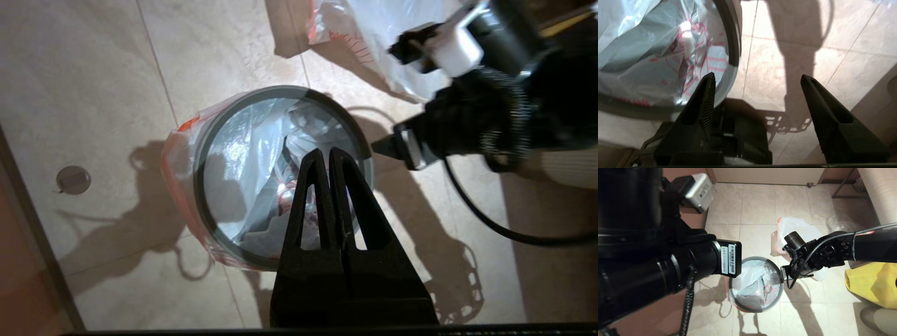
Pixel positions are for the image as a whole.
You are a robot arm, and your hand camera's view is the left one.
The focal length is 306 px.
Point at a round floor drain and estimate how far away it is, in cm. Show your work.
Pixel: (73, 179)
Opposite edges: (74, 165), (74, 194)
Apparent span = 194 − 165 = 29 px
Physical span ≈ 6.0 cm
Depth = focal length × physical span / apparent span = 306 × 6.0 / 29 = 63.3 cm
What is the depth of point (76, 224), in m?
0.625
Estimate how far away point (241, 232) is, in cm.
43.3
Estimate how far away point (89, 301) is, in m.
0.639
